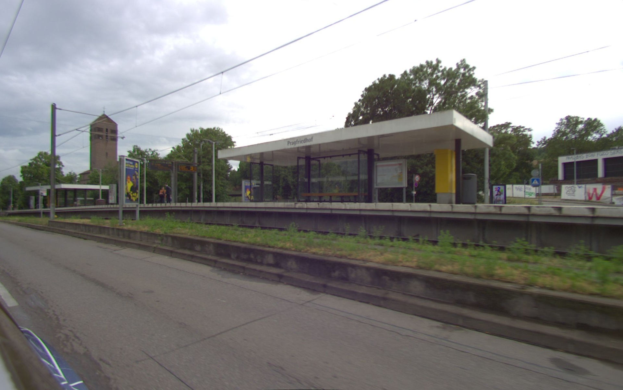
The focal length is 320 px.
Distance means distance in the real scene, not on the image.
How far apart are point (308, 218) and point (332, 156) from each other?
3613 millimetres

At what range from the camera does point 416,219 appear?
10391 mm

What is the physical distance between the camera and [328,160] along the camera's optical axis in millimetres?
17851

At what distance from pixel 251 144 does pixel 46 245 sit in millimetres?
8603

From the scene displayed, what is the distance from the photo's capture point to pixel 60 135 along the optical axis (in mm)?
20803

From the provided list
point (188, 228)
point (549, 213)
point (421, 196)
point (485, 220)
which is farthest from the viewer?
point (421, 196)

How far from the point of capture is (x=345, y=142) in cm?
1248

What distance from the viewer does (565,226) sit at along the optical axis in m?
8.00

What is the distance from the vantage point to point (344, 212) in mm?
11452

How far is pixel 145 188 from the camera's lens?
2890 inches

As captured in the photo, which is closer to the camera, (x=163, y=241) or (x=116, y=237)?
(x=163, y=241)

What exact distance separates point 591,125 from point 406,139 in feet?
290

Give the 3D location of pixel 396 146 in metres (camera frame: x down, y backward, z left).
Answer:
(-1.90, -13.44, -3.72)

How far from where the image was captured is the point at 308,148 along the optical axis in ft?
44.9

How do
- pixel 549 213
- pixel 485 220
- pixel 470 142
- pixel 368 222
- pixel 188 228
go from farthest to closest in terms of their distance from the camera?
pixel 470 142 → pixel 368 222 → pixel 188 228 → pixel 485 220 → pixel 549 213

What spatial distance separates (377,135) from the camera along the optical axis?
1120cm

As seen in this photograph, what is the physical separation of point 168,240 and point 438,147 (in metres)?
10.9

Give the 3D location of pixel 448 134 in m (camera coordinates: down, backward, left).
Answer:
(-1.99, -11.19, -4.91)

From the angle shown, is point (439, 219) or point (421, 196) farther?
point (421, 196)

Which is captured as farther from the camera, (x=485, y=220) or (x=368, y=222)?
(x=368, y=222)

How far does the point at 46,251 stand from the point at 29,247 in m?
1.68

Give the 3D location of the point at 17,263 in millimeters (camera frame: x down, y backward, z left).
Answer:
(1654, -7901, 7053)

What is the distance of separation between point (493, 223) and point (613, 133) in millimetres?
92729
